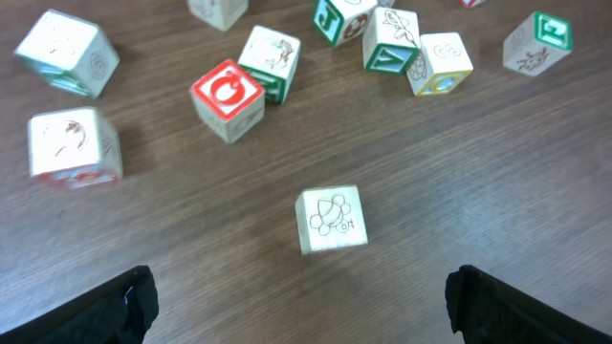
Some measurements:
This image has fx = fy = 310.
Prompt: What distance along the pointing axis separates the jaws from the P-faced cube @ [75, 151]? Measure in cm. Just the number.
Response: 7.1

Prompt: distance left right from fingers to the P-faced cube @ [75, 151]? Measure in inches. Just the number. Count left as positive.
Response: 4.5

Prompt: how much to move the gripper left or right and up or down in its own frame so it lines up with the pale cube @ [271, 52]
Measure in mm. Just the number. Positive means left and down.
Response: (21, -56)

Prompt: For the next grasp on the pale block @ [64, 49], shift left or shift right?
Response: left

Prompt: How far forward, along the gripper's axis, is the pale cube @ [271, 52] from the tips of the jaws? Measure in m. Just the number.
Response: 0.127

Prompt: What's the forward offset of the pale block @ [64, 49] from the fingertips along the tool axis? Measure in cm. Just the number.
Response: 10.8

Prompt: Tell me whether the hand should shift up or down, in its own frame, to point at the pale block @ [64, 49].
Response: up

